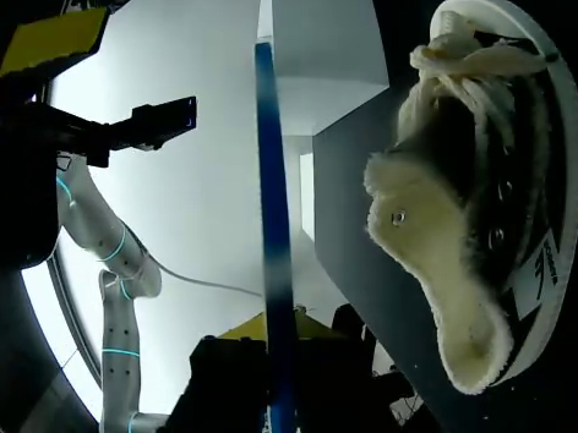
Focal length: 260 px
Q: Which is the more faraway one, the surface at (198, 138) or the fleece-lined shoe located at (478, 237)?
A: The surface at (198, 138)
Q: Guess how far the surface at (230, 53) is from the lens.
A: About 129 centimetres
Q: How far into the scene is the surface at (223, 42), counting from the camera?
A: About 126 centimetres
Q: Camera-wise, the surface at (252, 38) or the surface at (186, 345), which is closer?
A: The surface at (252, 38)
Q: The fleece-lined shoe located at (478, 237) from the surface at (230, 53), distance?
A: About 161 centimetres
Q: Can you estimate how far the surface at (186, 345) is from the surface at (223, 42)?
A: About 208 centimetres
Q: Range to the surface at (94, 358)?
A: About 158 centimetres
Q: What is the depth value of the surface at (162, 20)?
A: About 114 centimetres
